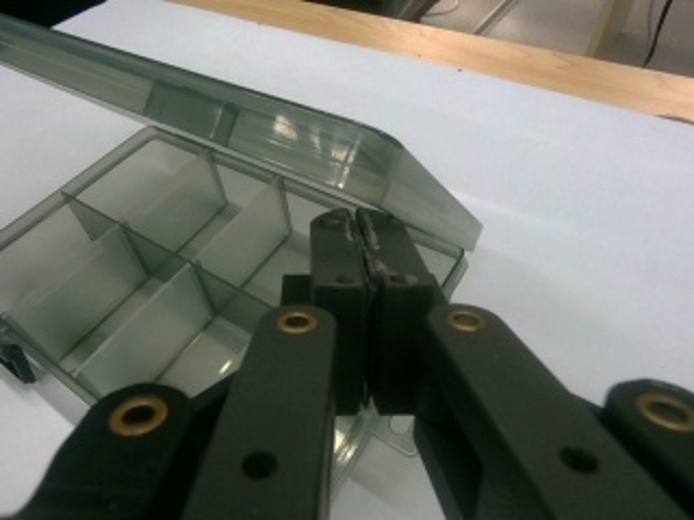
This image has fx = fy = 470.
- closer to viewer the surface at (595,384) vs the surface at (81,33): The surface at (595,384).
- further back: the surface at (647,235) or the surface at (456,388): The surface at (647,235).
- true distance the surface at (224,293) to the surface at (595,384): 6.3 inches.
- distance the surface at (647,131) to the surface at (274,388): 13.1 inches.
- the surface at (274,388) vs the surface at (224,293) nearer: The surface at (274,388).
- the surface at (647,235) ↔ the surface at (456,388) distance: 9.3 inches.
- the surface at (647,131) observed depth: 12.2 inches.
